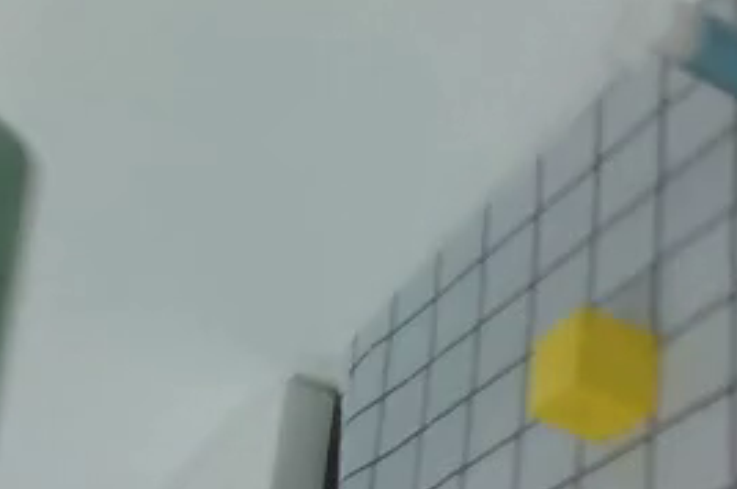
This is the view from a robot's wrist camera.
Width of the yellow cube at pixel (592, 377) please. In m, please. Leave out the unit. 0.049
